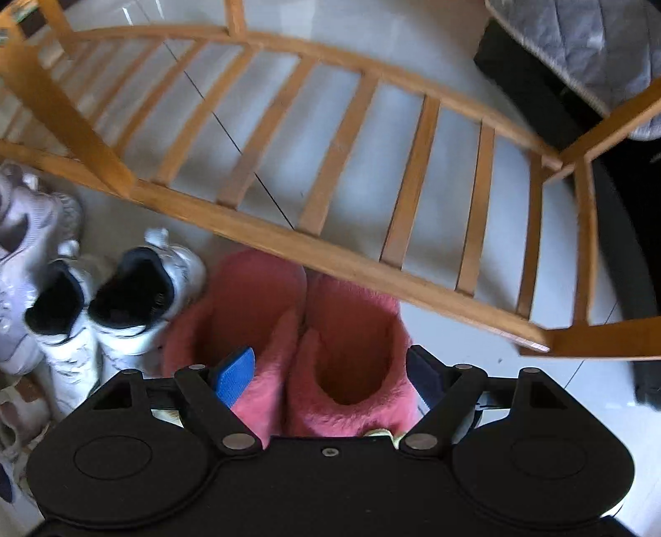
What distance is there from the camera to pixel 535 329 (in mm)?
196

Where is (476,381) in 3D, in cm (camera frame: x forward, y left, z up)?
(8.0, -4.3, -3.3)

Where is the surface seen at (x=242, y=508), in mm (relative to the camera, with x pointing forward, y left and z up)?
(36, 14, -37)

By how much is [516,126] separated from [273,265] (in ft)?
0.907

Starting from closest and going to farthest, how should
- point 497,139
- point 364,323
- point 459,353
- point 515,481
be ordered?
point 515,481 < point 364,323 < point 459,353 < point 497,139

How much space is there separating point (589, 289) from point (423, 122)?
0.203m

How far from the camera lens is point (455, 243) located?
25.1 centimetres

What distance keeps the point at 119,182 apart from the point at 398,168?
22.5cm

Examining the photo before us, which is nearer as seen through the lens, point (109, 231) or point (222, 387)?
point (222, 387)

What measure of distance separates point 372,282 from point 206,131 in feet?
0.732

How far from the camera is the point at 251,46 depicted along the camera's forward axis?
25.1cm

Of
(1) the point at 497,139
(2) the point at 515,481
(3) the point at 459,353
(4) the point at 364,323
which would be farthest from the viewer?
(1) the point at 497,139

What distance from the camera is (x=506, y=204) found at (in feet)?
0.872

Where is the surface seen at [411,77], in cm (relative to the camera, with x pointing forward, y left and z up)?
(25.6, -7.8, 18.7)

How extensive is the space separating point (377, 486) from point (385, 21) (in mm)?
457

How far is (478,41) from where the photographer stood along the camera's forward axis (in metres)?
0.322

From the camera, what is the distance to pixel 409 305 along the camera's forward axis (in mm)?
239

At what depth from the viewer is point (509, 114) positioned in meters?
0.301

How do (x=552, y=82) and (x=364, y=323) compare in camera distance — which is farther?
(x=552, y=82)

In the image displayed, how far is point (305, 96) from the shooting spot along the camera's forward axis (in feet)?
0.917

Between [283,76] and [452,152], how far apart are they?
0.628 feet

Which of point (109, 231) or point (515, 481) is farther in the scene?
point (109, 231)

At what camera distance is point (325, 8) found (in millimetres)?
315
